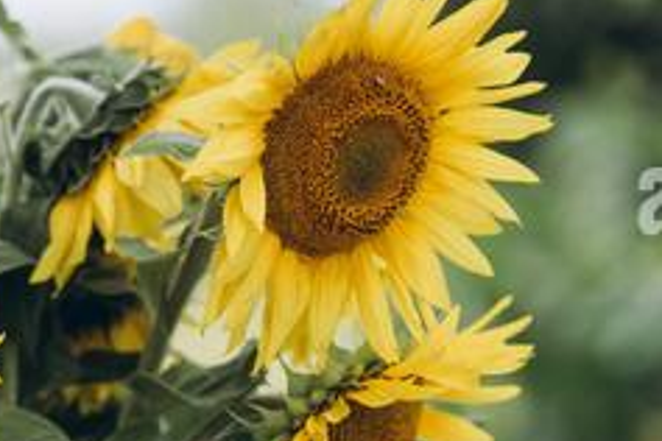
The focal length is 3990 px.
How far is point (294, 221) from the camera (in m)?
1.65
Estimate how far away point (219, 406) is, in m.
1.74
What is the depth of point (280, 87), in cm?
162.2
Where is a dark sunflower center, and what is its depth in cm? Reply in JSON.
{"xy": [344, 154], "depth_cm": 164.3}
